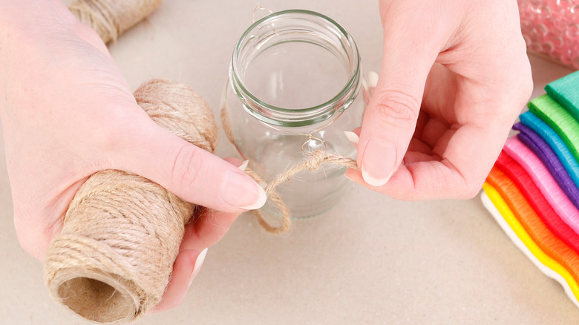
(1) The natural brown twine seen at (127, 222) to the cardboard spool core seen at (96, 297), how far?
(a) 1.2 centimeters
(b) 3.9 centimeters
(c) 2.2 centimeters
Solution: (b)
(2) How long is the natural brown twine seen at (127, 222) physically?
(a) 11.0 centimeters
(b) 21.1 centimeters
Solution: (a)
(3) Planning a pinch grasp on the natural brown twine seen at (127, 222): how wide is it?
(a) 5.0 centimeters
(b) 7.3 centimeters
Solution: (a)
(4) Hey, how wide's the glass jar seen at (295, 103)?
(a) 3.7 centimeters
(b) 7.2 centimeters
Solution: (b)
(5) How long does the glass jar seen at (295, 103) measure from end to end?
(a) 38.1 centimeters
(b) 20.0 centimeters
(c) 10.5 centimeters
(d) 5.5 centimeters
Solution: (c)
